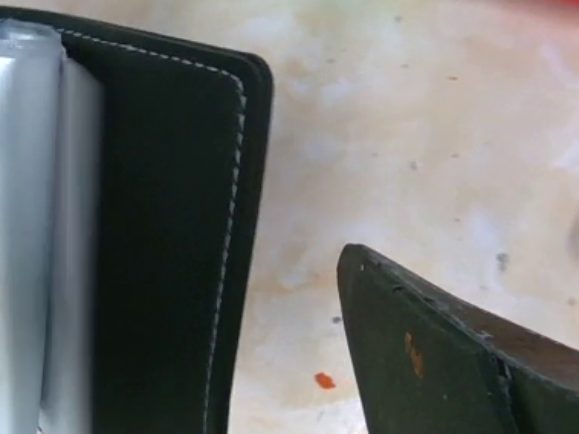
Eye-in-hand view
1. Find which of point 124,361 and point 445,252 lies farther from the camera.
point 445,252
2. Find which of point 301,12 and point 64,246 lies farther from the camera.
point 301,12
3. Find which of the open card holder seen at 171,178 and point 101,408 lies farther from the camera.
point 101,408
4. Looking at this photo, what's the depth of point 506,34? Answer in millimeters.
251
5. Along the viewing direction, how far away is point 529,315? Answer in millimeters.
249
